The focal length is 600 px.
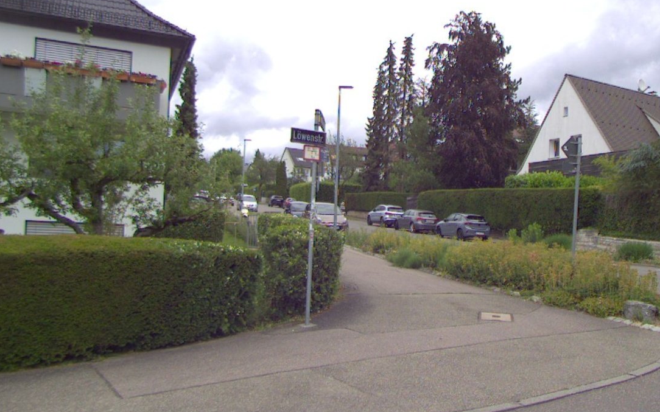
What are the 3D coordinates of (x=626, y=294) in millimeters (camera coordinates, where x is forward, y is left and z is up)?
(9131, -4681, -1352)

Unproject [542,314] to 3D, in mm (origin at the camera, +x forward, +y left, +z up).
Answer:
(8652, -3143, -1556)

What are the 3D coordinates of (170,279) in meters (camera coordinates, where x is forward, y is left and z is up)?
(7.08, 1.83, -0.82)

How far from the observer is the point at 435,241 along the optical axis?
1633 centimetres

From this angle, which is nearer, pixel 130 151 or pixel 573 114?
pixel 130 151

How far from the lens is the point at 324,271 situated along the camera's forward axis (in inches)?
381

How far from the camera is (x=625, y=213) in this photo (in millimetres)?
26512

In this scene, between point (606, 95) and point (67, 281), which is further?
point (606, 95)

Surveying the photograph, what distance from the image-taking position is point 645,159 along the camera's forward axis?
26115 millimetres

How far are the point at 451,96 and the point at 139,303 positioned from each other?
50252 millimetres

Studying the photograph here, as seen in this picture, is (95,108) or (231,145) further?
(231,145)

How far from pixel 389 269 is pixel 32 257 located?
9103mm

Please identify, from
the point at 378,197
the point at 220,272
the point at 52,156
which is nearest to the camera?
the point at 220,272

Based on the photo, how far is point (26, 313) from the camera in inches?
248

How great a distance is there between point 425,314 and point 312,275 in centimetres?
185

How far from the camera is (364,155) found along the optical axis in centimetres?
6358

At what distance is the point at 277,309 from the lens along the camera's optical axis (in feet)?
29.3

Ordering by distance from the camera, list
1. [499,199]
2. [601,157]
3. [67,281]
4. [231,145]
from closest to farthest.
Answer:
1. [67,281]
2. [231,145]
3. [601,157]
4. [499,199]

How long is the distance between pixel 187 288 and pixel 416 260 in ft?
33.2

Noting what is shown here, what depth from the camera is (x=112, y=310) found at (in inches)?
264

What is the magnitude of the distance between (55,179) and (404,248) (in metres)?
9.80

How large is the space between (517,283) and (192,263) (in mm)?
7072

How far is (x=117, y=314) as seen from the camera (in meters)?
6.71
